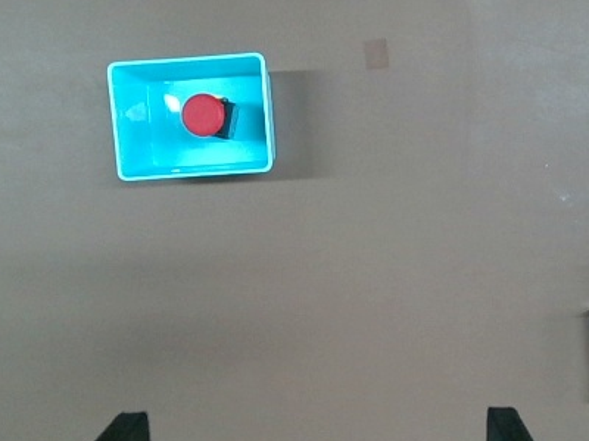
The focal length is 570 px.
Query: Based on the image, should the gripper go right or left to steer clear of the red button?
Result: right
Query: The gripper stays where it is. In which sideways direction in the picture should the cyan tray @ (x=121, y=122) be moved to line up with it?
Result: right
